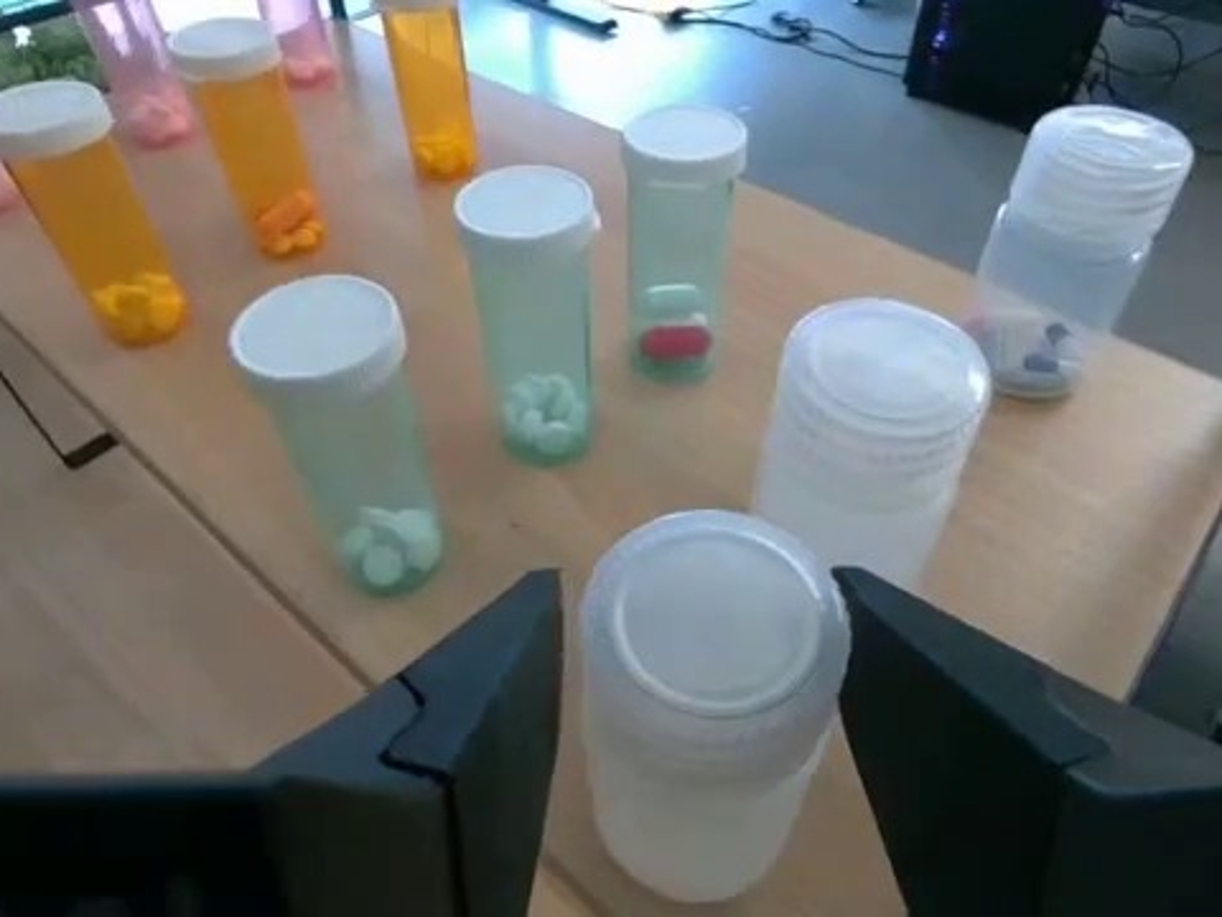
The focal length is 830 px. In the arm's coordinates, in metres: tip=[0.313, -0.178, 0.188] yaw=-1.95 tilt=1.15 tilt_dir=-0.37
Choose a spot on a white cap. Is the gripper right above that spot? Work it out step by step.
White cap: pixel (39, 118)
Going straight down, the gripper lands at: (708, 598)
Gap right in the picture ≈ -0.139 m
Gap up in the picture ≈ 0.114 m
Picture right, in the arm's axes = (cos(yaw), sin(yaw)) = (cos(-1.95), sin(-1.95)) = (-0.370, -0.929)
Picture up, in the arm's axes = (-sin(yaw), cos(yaw)) = (0.929, -0.370)
Move = gap right × picture right + gap up × picture up = -0.139 × (-0.370, -0.929) + 0.114 × (0.929, -0.370) = (0.157, 0.087) m
Target = tip + move = (0.313, -0.178) + (0.157, 0.087) = (0.470, -0.091) m
Length of the move = √(0.157² + 0.087²) = 0.179 m
Lined up (within 0.02 m)? 0.179 ≥ 0.02, so no
